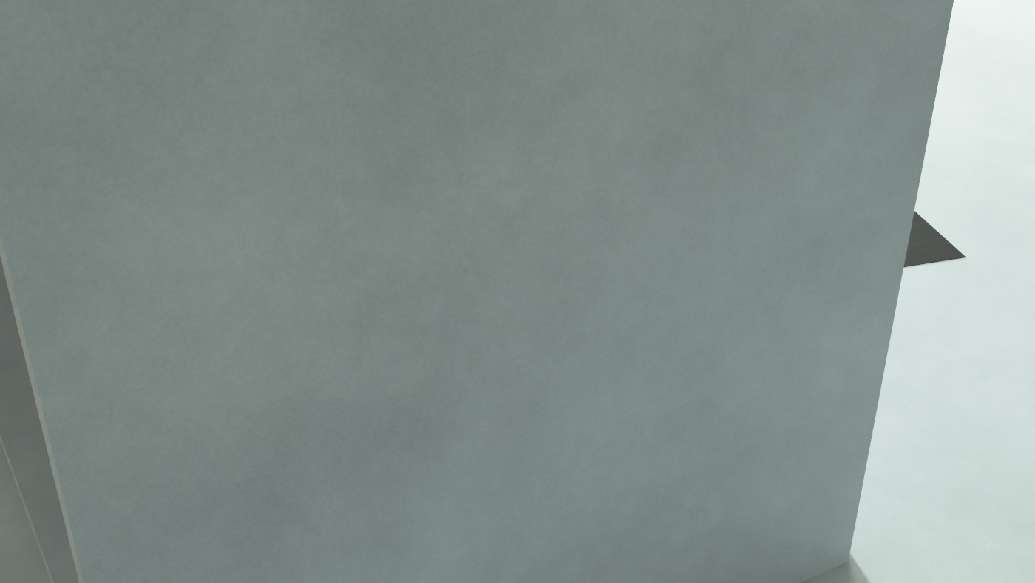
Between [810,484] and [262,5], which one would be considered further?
[810,484]

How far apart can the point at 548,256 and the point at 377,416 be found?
0.155 feet

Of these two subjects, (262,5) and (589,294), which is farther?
(589,294)

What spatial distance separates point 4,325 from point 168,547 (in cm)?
24.2

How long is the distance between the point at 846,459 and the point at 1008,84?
0.39 m

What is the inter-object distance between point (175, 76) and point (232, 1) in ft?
0.05

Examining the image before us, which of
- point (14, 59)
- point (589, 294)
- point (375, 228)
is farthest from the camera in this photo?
point (589, 294)

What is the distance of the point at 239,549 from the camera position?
0.865 ft

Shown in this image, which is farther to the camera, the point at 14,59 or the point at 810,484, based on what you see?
the point at 810,484

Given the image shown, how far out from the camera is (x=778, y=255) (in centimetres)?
30.2

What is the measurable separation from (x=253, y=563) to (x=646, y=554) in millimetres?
108

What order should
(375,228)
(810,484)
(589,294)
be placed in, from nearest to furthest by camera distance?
(375,228) → (589,294) → (810,484)

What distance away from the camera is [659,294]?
0.29m

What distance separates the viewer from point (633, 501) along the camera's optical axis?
31.9 centimetres

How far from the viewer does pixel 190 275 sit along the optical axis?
0.23 metres

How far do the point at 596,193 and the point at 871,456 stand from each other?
0.20 m

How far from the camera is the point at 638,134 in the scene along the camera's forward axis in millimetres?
264

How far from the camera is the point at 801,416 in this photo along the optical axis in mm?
336

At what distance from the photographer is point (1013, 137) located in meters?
0.62

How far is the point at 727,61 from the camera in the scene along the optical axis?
0.27m

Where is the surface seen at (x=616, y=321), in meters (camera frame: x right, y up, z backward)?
(0.022, -0.007, -0.286)

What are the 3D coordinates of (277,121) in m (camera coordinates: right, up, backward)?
(-0.041, 0.029, -0.222)

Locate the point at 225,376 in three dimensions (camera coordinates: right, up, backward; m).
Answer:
(-0.054, -0.016, -0.242)
